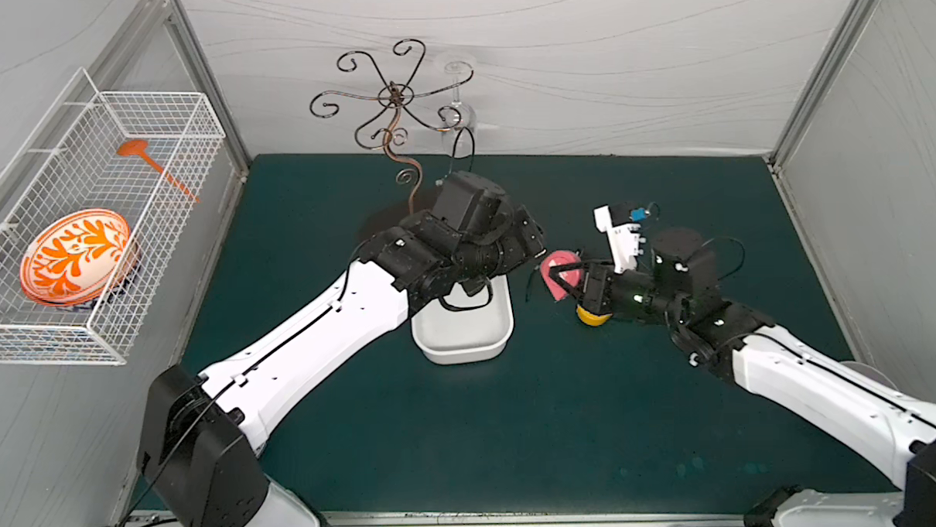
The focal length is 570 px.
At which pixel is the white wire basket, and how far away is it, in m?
(66, 263), 0.643 m
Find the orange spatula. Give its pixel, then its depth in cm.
(136, 147), 79.4 cm
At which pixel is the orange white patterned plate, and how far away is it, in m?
(67, 253), 0.644 m
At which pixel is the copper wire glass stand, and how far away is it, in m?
(398, 99), 0.882 m
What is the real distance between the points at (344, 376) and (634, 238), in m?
0.41
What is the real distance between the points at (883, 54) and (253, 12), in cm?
108.2
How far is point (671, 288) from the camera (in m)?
0.65
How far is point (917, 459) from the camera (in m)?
0.44
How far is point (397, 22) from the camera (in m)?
1.02
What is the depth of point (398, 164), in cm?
98.6
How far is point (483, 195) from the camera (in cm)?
59.7
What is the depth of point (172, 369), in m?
0.44
